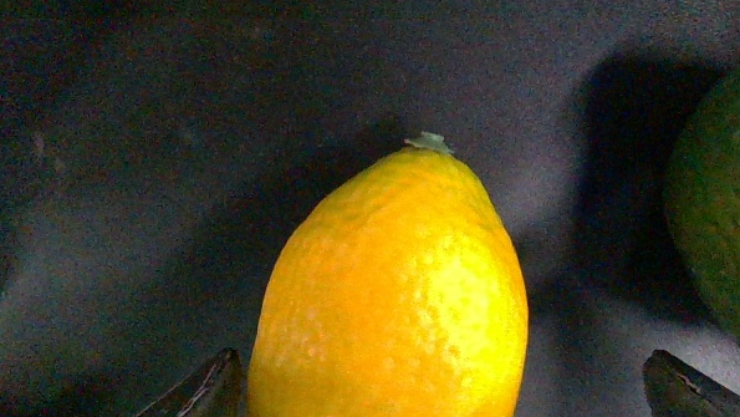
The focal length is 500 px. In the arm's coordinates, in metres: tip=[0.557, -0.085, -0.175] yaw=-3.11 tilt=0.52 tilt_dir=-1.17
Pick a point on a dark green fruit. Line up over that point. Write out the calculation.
Dark green fruit: at (739, 227)
Where the gripper would land: (437, 368)
Offset right in the image ≈ 0.052 m
Offset up in the image ≈ 0.029 m
Image right, in the arm's axes = (cos(yaw), sin(yaw)) = (cos(-3.11), sin(-3.11)) = (-1.000, -0.032)
Image up, in the arm's axes = (-sin(yaw), cos(yaw)) = (0.032, -1.000)
Move = offset right * image right + offset up * image up = 0.052 * (-1.000, -0.032) + 0.029 * (0.032, -1.000) = (-0.051, -0.031) m
Goal = tip + move = (0.557, -0.085) + (-0.051, -0.031) = (0.506, -0.116) m
Distance to move = sqrt((-0.051)^2 + (-0.031)^2) = 0.060 m
Already lined up (within 0.02 m)? 0.060 >= 0.02, so no
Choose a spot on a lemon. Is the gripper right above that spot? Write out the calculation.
Lemon: at (388, 350)
Where the gripper would land: (437, 368)
Offset right in the image ≈ -0.005 m
Offset up in the image ≈ 0.008 m
Image right, in the arm's axes = (cos(yaw), sin(yaw)) = (cos(-3.11), sin(-3.11)) = (-1.000, -0.032)
Image up, in the arm's axes = (-sin(yaw), cos(yaw)) = (0.032, -1.000)
Move = offset right * image right + offset up * image up = -0.005 * (-1.000, -0.032) + 0.008 * (0.032, -1.000) = (0.005, -0.008) m
Goal = tip + move = (0.557, -0.085) + (0.005, -0.008) = (0.562, -0.093) m
Distance to move = sqrt(0.005^2 + (-0.008)^2) = 0.009 m
Lined up (within 0.02 m)? 0.009 < 0.02, so yes
